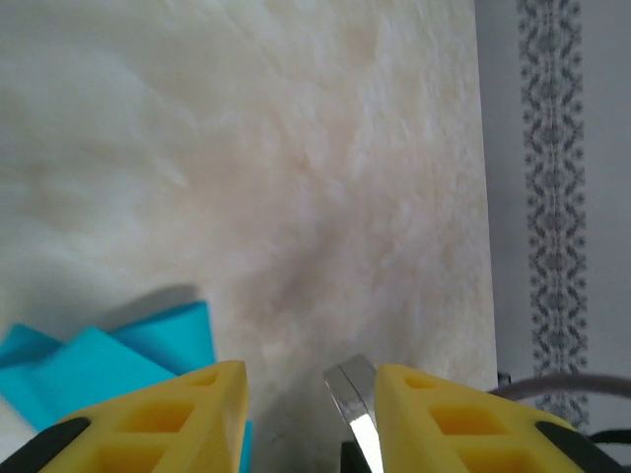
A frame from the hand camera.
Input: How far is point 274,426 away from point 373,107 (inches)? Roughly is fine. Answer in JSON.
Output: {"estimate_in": 9}
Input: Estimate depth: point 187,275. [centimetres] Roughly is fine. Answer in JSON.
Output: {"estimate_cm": 17}
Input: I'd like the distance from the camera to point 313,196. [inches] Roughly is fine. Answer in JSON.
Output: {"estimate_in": 9}
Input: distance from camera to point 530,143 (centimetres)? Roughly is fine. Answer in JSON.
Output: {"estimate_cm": 53}
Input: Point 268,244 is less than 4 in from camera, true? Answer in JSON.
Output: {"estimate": false}
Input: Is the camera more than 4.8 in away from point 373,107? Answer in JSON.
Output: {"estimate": true}
